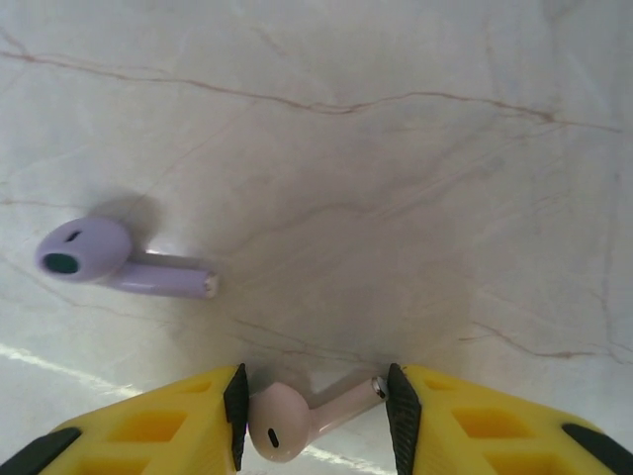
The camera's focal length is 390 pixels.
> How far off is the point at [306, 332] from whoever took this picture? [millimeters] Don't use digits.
eighty-eight millimetres
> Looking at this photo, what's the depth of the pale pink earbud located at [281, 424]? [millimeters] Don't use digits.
eighty-six millimetres
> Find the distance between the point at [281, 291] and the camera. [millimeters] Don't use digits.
eighty-five millimetres
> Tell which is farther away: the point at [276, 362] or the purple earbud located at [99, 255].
the point at [276, 362]
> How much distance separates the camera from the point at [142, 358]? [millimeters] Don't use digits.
ninety-one millimetres
